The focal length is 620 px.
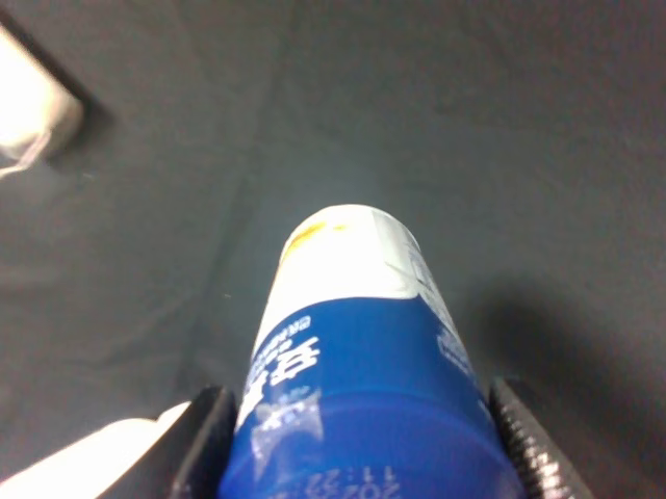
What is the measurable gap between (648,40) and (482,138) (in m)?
0.099

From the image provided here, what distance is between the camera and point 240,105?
1.202ft

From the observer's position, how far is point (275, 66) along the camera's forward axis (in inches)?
14.27

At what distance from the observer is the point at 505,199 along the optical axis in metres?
0.349

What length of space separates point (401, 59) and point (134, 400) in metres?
0.256

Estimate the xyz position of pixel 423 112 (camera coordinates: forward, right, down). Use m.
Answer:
(0.353, 0.052, -0.079)

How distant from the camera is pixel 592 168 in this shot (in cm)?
34.2

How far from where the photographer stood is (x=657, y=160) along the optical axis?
0.338m

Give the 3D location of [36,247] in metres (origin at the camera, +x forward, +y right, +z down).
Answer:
(0.390, -0.181, -0.004)

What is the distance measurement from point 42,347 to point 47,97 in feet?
0.499

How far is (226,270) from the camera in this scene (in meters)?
0.373

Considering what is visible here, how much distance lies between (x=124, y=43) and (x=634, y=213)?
0.305 m

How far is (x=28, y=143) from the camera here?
1.216 ft

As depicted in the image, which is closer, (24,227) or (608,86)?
(608,86)

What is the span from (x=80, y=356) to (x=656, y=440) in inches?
13.18

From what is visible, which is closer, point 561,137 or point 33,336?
point 561,137

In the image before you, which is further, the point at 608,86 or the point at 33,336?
the point at 33,336

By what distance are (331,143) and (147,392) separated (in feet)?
0.611

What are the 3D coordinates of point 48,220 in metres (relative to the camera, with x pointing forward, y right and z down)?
(0.388, -0.173, -0.020)

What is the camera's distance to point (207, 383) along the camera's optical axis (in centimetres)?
37.5

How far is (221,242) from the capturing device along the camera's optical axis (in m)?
0.372
